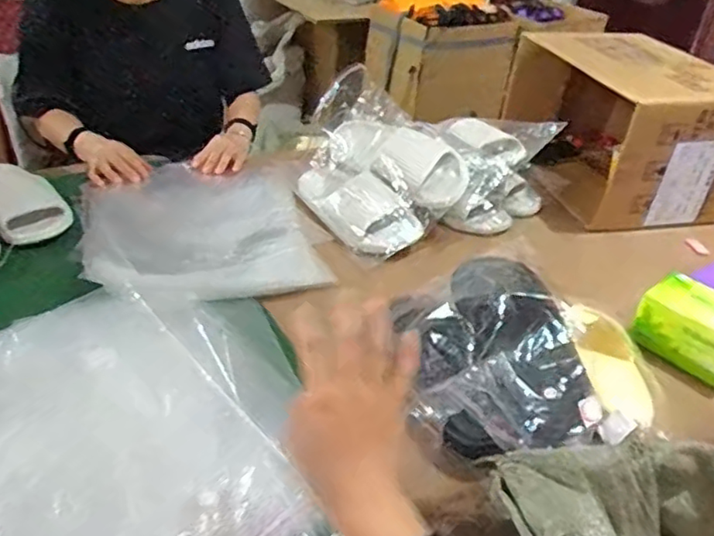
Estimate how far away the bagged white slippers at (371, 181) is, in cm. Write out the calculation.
Opposite edges: (440, 138), (340, 240)
Actual size ~ 24.5 cm
Apparent size = sqrt((440 - 340)**2 + (240 - 138)**2) = 143 px
Focal length ~ 620 px
Distance = focal length * actual size / apparent size = 620 * 24.5 / 143 = 106.2 cm
